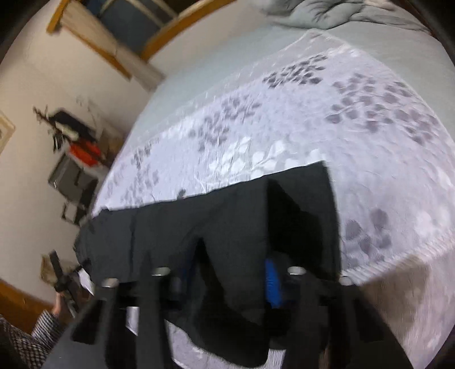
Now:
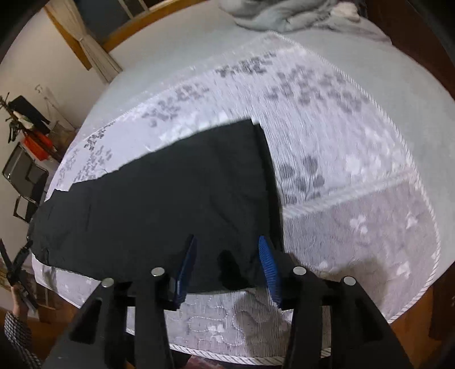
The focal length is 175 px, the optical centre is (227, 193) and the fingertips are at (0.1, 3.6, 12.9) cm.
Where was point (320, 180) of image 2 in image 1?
[386, 241]
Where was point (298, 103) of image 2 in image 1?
[364, 129]
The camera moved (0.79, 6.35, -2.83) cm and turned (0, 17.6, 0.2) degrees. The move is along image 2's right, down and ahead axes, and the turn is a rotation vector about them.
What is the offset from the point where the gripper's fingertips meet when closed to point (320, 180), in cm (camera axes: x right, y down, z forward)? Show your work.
Same point in image 1: (386, 241)
Lens distortion: too large to triangulate
Depth by eye: about 18.4 cm
Right of the camera: about 10.9 cm
Down from the camera: about -1.5 cm
From the fingertips = (right, down, depth) - fingertips = (10.9, -1.5, 18.4) - (0.1, 3.6, 12.9) = (10.8, -5.1, 5.5) cm
If I closed now, would that point be between the fingertips? no
